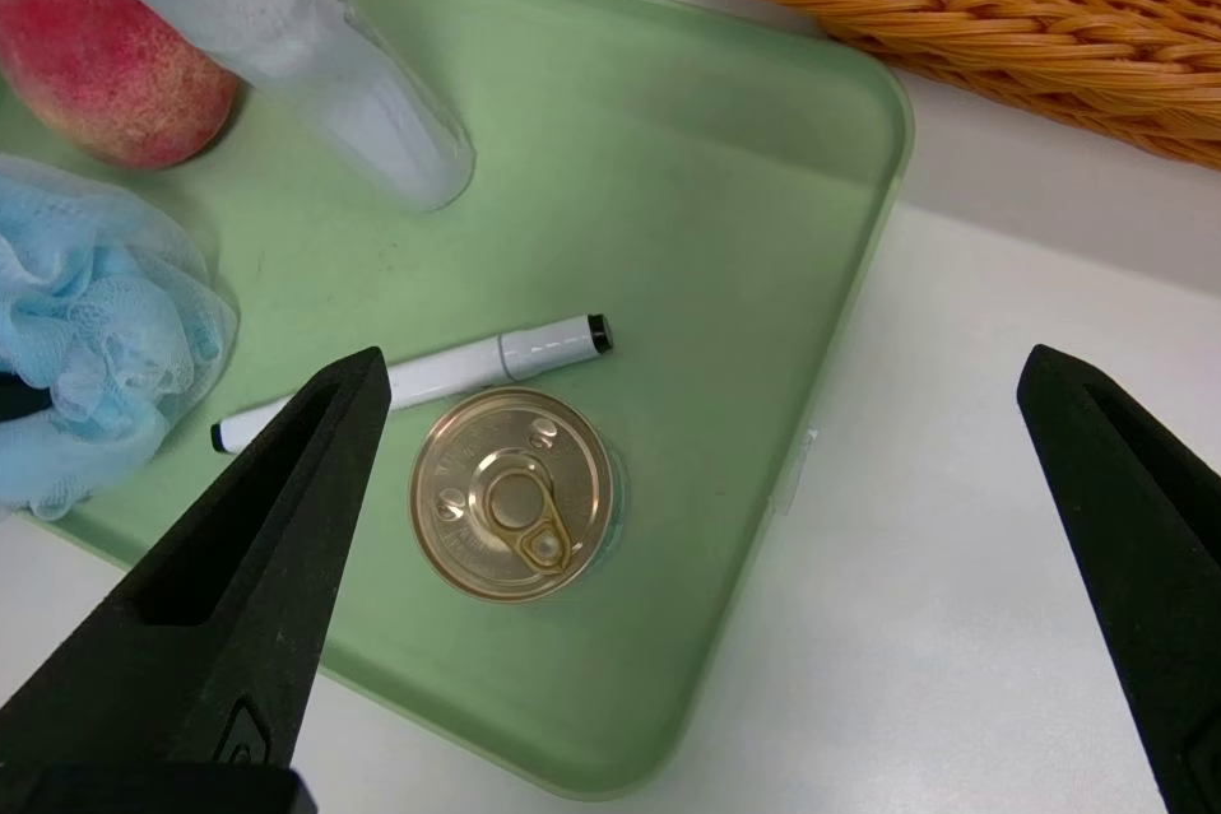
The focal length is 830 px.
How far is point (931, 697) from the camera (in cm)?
25.8
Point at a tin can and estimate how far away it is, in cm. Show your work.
Pixel: (518, 484)
Edge pixels: (421, 547), (603, 442)
Span in pixels = √((603 - 421)² + (547 - 442)²) = 210 px
Physical span ≈ 6.7 cm
Depth = focal length × physical span / span in pixels = 830 × 6.7 / 210 = 26.5 cm
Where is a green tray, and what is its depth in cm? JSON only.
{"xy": [693, 138], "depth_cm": 30.2}
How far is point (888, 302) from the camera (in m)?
0.282
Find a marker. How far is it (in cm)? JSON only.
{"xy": [506, 357], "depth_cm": 28.5}
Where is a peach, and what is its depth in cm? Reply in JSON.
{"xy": [110, 77], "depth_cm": 28.5}
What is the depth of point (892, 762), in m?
0.257
